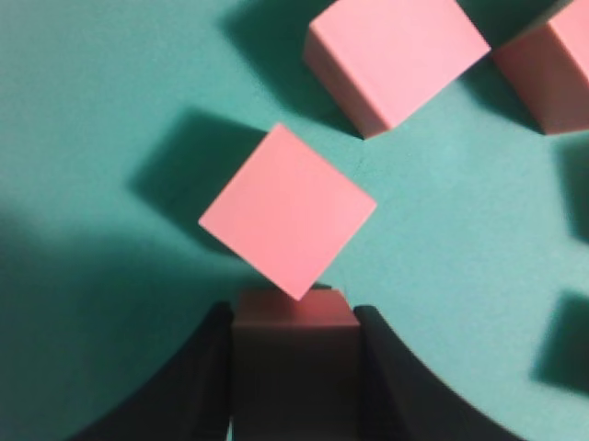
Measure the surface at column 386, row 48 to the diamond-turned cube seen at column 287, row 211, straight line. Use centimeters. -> 4.3 cm
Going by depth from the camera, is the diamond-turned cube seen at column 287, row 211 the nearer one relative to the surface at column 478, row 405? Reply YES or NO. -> YES
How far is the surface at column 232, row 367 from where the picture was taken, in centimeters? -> 10.3 cm
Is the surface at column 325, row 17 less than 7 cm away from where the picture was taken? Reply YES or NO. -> NO
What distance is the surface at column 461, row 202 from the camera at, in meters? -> 0.137 m
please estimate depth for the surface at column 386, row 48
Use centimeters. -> 10.1 cm
